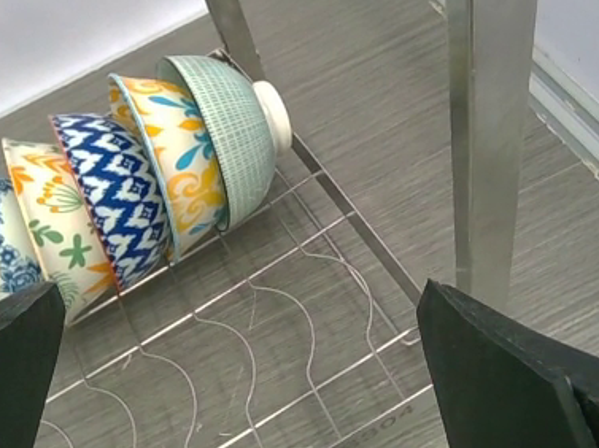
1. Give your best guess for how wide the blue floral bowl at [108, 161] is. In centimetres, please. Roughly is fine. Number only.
4
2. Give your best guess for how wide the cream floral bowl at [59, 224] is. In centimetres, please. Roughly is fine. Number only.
3
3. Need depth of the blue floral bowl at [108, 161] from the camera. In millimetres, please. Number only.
335
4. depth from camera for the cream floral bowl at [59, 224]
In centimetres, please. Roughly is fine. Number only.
33
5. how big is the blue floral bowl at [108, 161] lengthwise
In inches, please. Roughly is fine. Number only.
4
